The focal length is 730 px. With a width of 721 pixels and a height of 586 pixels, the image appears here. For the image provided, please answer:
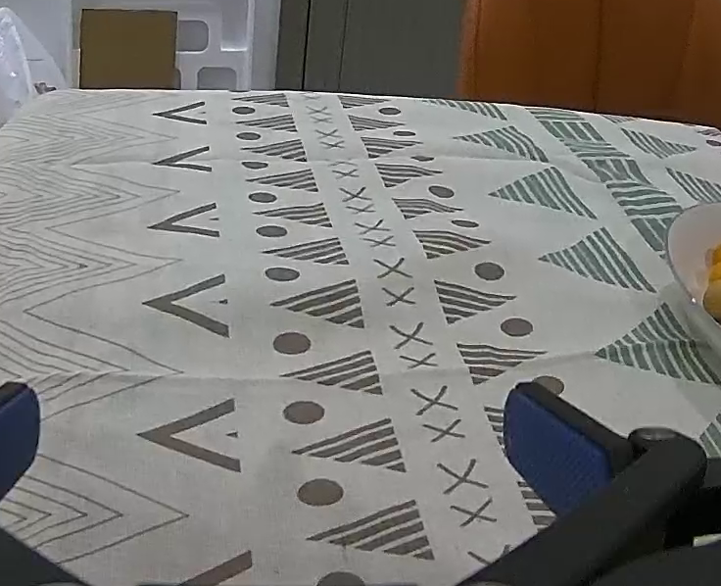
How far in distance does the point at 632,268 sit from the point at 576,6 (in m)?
0.551

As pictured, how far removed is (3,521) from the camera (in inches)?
9.91

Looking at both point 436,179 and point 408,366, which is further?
point 436,179

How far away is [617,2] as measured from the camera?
2.920ft

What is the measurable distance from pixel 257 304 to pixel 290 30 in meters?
1.522

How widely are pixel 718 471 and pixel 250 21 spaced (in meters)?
1.772

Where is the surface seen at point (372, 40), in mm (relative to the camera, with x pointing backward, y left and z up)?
(-1787, -39, 641)

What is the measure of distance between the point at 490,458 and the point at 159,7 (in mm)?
1604

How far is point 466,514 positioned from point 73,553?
15.7 cm

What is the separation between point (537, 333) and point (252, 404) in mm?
163

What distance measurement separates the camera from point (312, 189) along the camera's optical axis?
48.6cm

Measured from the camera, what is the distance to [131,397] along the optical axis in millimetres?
316

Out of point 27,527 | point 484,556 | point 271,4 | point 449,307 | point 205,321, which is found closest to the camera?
point 27,527

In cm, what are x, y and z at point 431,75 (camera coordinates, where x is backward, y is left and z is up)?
(-186.6, -19.5, 56.9)

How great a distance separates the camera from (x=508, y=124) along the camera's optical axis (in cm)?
61.6

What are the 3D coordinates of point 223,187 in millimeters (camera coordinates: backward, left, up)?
(-475, 90, 70)

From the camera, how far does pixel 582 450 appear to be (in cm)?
11.4

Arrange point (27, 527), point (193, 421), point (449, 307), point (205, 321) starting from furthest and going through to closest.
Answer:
1. point (449, 307)
2. point (205, 321)
3. point (193, 421)
4. point (27, 527)

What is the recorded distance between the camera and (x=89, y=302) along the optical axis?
1.179ft

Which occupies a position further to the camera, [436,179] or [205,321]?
[436,179]

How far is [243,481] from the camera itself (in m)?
0.291

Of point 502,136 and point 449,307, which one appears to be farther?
point 502,136

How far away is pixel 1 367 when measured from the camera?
1.045 feet
